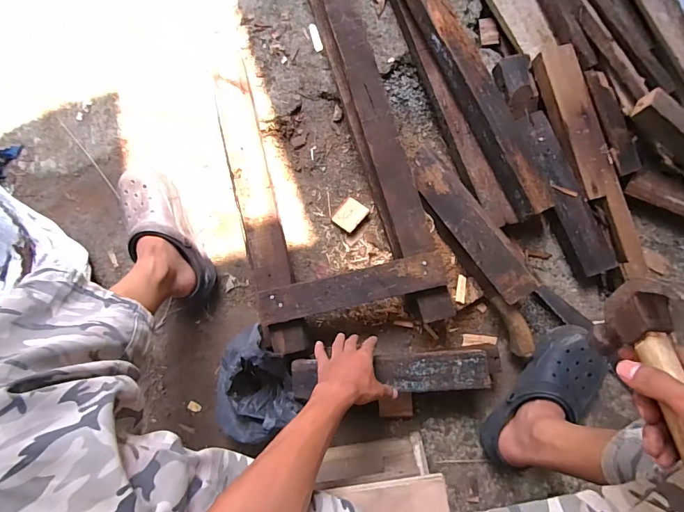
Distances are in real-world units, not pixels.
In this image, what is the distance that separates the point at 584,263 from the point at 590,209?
9.7 centimetres

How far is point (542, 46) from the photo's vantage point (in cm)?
75.5

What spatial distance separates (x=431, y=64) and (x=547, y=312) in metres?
0.517

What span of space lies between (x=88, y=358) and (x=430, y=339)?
1.796ft

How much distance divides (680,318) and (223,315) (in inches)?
34.09

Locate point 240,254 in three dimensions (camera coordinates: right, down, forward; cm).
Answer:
(-20.3, -0.3, 80.1)

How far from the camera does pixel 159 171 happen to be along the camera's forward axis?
2.526 feet

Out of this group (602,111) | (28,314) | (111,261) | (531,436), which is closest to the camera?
(28,314)

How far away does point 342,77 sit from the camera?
2.468 feet

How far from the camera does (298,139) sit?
32.77 inches

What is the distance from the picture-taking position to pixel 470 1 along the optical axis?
0.821 m

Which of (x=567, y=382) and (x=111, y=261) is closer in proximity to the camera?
(x=567, y=382)

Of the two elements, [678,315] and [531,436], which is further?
[678,315]

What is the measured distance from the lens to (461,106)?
0.738 meters

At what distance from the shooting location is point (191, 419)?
79.7 centimetres

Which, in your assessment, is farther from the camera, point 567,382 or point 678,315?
point 678,315

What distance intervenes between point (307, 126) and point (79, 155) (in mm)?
483

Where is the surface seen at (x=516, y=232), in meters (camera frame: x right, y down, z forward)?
(0.332, -0.046, 0.760)

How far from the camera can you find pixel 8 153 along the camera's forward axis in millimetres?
832

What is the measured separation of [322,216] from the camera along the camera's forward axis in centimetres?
80.6

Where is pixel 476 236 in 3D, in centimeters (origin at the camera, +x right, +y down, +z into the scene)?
(23.5, -3.3, 69.5)

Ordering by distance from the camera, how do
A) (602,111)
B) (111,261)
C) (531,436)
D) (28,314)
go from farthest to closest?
(111,261) → (602,111) → (531,436) → (28,314)

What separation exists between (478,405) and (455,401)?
43 millimetres
